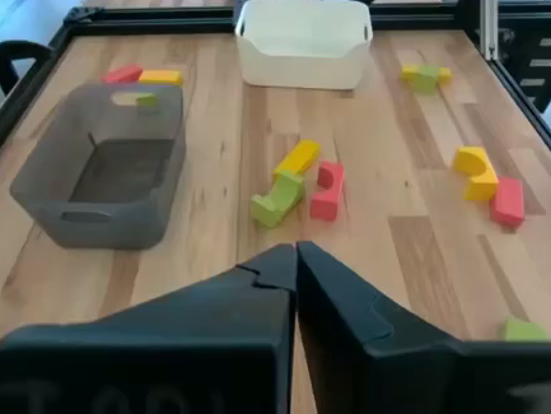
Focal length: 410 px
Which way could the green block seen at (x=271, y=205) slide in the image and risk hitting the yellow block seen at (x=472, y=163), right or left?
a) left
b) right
b)
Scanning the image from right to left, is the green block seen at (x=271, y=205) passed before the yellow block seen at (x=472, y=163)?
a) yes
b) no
b)
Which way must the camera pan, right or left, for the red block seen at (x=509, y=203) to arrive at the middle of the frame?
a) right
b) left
a)
